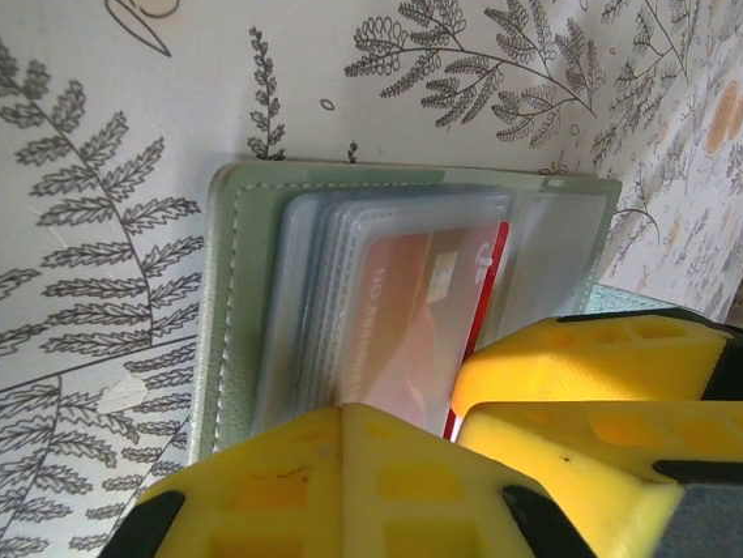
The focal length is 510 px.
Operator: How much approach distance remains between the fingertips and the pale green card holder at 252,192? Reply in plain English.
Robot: The axial distance from the jaws to the pale green card holder at 252,192 is 0.2 in.
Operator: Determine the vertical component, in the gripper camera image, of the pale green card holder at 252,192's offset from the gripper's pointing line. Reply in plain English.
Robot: In the gripper frame, the vertical correction needed to align with the pale green card holder at 252,192 is 1.8 in up.
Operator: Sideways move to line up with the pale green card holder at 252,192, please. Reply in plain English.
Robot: To line the gripper up with the pale green card holder at 252,192, it needs to move 0.6 in left.
